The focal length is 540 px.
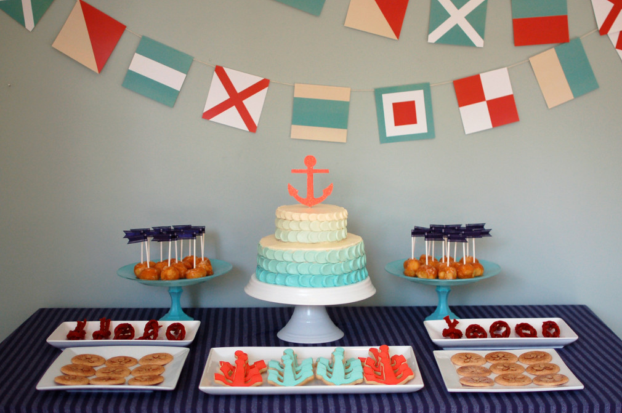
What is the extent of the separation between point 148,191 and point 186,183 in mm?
115

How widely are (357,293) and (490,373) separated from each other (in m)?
0.34

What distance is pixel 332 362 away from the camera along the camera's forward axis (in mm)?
1219

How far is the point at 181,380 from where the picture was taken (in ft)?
3.78

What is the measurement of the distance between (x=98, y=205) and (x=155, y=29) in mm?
543

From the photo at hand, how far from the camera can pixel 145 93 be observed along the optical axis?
157 centimetres

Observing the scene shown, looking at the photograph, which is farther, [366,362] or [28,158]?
[28,158]

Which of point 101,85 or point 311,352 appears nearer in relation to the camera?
point 311,352

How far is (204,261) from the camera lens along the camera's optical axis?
4.87ft

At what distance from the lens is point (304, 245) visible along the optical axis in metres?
1.30

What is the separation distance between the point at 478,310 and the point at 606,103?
2.40 feet

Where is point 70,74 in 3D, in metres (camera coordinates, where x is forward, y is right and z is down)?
(1.56, -0.69, -0.38)

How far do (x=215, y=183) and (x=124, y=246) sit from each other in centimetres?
34

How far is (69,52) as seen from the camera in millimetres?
1539

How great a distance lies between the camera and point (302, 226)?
51.7 inches

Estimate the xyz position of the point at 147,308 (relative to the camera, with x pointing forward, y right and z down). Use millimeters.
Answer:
(1642, -497, 309)

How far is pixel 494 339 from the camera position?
1.30m

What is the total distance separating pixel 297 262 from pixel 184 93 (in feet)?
2.12

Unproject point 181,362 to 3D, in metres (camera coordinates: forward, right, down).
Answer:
(1.19, -0.28, 0.34)

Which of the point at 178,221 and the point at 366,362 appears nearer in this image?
the point at 366,362

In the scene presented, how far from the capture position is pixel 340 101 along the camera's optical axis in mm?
1605
